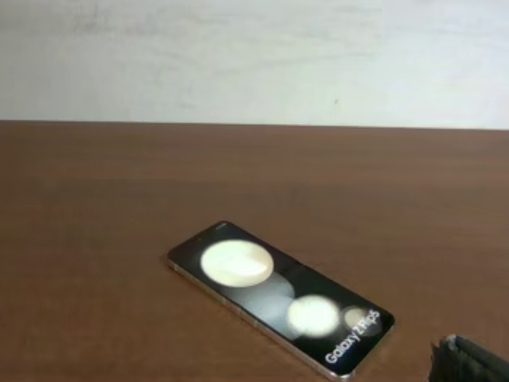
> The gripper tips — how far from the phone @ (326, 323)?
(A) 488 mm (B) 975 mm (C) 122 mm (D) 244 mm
D
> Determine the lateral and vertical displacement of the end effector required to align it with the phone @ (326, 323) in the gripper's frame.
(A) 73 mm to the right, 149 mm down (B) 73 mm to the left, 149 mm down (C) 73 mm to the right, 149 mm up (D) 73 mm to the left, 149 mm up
A
